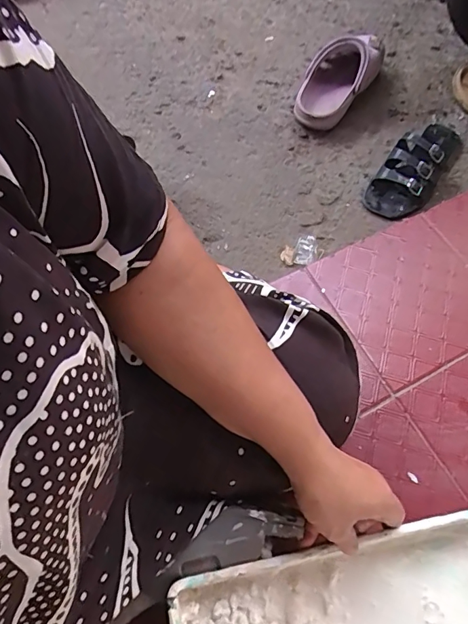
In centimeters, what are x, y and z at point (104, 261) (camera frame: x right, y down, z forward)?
(-8.4, -3.3, 29.0)

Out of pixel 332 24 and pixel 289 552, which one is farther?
pixel 332 24

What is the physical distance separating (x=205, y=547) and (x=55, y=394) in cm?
24.9

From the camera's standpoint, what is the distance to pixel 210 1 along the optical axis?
2.883 feet

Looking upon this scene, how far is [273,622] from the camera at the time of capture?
0.40m

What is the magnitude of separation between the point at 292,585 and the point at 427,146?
1.982 ft

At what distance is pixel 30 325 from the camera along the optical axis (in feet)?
0.61

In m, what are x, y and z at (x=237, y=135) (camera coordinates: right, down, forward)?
(0.005, -0.291, 0.745)

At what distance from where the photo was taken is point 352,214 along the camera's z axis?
2.283 ft

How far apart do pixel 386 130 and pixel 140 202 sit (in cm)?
61.5

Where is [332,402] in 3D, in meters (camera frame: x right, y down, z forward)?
(0.091, 0.084, 0.416)

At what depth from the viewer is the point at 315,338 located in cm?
42.5

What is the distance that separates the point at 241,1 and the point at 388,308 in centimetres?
68.6

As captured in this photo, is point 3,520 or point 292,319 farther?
point 292,319

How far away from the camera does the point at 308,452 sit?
13.53 inches

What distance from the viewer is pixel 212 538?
378 millimetres

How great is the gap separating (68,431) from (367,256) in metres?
0.51

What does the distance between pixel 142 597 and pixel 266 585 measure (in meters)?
0.11

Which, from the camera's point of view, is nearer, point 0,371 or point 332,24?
point 0,371

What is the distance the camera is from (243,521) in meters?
0.38

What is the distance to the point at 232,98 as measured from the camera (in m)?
0.77

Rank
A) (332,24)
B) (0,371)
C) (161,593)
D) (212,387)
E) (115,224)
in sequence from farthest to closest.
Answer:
(332,24) → (161,593) → (212,387) → (115,224) → (0,371)

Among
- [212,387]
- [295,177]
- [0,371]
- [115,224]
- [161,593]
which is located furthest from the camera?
[295,177]
